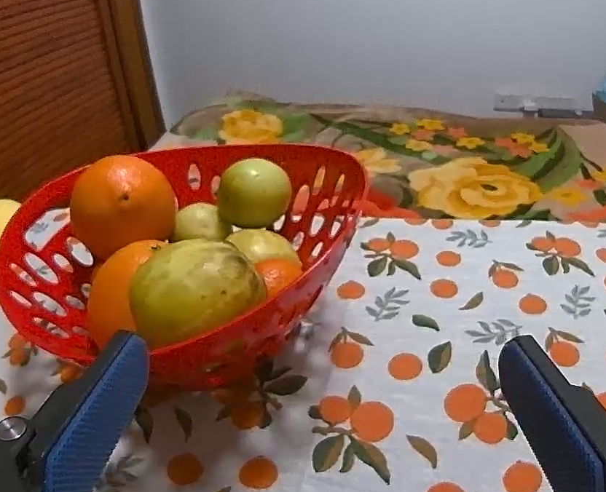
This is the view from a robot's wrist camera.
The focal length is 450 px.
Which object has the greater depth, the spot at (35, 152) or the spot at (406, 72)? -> the spot at (406, 72)
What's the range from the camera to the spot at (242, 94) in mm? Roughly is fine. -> 1490 millimetres
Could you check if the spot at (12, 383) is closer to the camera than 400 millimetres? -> yes
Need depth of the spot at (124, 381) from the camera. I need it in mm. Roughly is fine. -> 101 millimetres
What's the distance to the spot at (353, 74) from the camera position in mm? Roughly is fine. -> 2074 millimetres
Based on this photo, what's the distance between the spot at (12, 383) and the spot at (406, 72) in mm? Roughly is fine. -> 2082 millimetres
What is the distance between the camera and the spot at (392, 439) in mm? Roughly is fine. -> 223 millimetres
